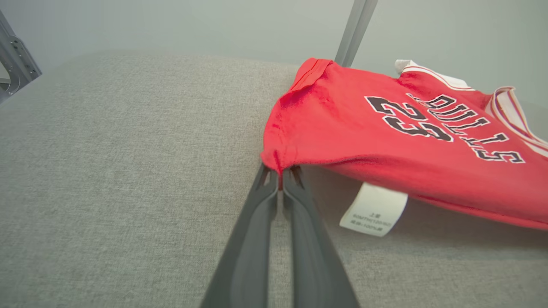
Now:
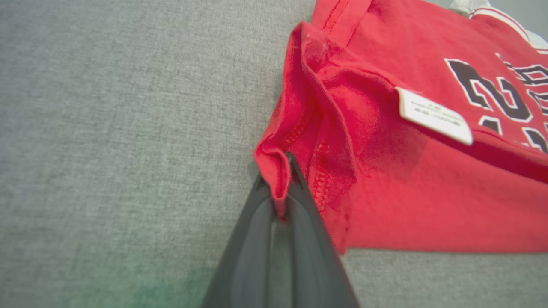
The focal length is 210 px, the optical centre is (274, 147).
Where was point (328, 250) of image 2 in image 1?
on the gripper
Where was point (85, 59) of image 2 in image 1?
[162, 194]
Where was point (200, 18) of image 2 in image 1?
[231, 151]
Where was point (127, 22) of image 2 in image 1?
[185, 161]
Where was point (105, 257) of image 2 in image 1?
out of view
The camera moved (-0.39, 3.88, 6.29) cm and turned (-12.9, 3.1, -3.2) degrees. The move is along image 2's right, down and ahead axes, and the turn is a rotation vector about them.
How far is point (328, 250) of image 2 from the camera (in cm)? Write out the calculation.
Same point in image 1: it moves with the camera, so can't triangulate
Estimated depth ≈ 6.1 cm
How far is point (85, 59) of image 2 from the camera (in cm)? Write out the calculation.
Same point in image 1: (162, 194)
Lens distortion: too large to triangulate
Estimated depth ≈ 10.0 cm
